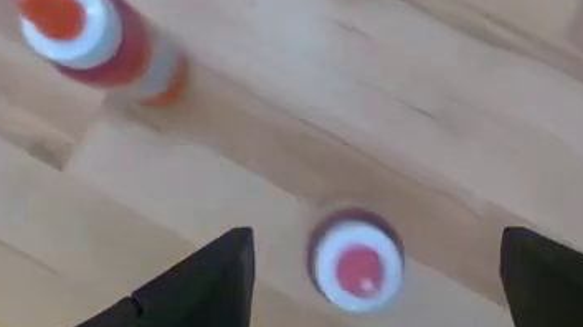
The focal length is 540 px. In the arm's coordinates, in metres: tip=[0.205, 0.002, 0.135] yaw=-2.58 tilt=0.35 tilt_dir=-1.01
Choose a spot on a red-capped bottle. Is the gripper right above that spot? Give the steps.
Red-capped bottle: at (357, 265)
Spot straight below the gripper: (348, 188)
Gap right in the picture ~ 0.000 m
Gap up in the picture ~ -0.019 m
Picture right, in the arm's axes = (cos(yaw), sin(yaw)) = (cos(-2.58), sin(-2.58)) = (-0.846, -0.533)
Picture up, in the arm's axes = (-sin(yaw), cos(yaw)) = (0.533, -0.846)
Move = gap right * picture right + gap up * picture up = 0.000 * (-0.846, -0.533) + (-0.019) * (0.533, -0.846) = (-0.010, 0.016) m
Target = tip + move = (0.205, 0.002) + (-0.010, 0.016) = (0.195, 0.018) m
Length of the move = sqrt((-0.010)**2 + 0.016**2) = 0.019 m
Lined up (within 0.02 m)? 0.019 < 0.02, so yes
